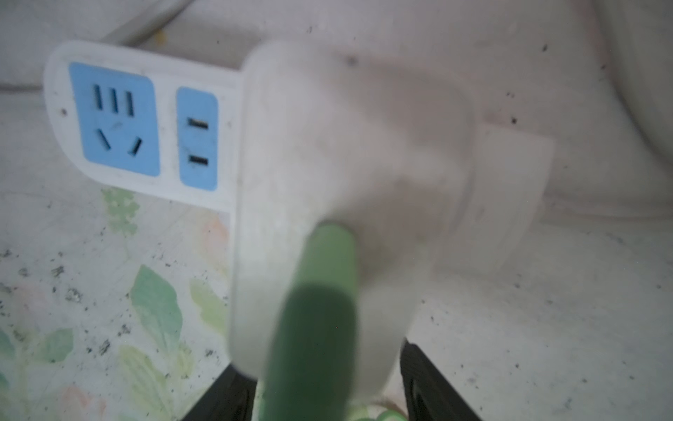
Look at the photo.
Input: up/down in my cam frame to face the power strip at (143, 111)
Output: up
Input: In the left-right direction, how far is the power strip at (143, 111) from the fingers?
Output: 7.6 centimetres left
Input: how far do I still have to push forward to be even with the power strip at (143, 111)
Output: approx. 4.0 centimetres
